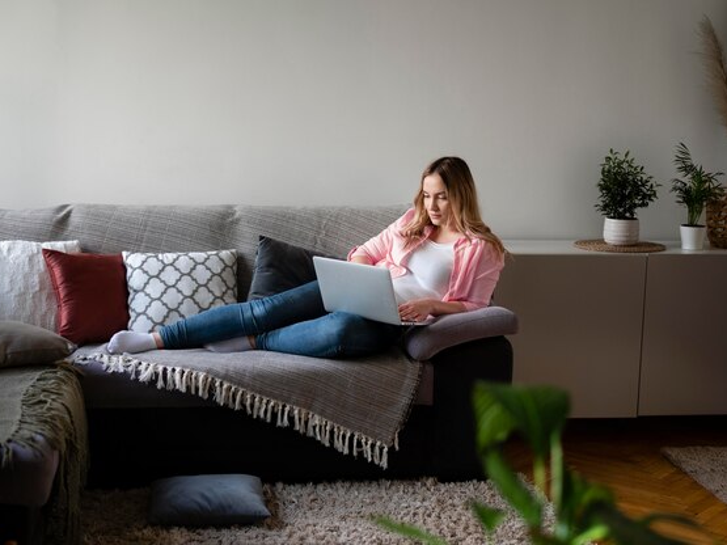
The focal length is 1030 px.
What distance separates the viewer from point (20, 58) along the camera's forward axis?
3.83 metres

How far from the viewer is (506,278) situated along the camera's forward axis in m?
3.80

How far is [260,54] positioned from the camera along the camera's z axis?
396 centimetres

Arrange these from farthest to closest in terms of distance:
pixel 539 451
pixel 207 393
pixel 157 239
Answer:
pixel 157 239 > pixel 207 393 > pixel 539 451

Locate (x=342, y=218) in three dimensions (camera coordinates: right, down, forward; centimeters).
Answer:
(-8, -20, 378)

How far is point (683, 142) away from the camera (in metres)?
4.26

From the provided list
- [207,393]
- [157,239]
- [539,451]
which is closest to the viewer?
[539,451]

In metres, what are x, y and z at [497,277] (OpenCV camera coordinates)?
(0.44, 0.02, 3.43)

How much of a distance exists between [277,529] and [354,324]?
0.68 m

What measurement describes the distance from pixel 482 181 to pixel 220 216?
1.11 metres

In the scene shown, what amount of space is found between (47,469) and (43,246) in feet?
4.28

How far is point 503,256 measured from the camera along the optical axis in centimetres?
347

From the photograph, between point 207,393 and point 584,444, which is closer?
point 207,393

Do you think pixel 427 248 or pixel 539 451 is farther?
pixel 427 248

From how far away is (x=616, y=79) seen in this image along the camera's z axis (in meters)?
4.19

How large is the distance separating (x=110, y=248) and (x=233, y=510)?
1217 millimetres

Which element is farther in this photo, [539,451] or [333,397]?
[333,397]

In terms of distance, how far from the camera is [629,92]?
4.21m

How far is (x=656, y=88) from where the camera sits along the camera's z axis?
4.23 meters

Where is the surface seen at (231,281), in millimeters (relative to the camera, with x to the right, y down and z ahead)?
(-462, 30, 3593)

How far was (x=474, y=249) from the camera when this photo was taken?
3.40 meters

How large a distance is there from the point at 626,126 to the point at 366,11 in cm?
117

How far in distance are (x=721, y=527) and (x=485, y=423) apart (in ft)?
7.16
